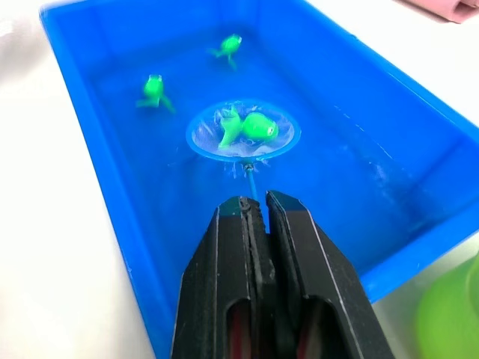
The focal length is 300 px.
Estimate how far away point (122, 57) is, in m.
0.282
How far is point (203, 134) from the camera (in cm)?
21.1
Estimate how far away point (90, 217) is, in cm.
22.6
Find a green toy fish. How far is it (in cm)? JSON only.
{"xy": [153, 86], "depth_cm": 25.4}
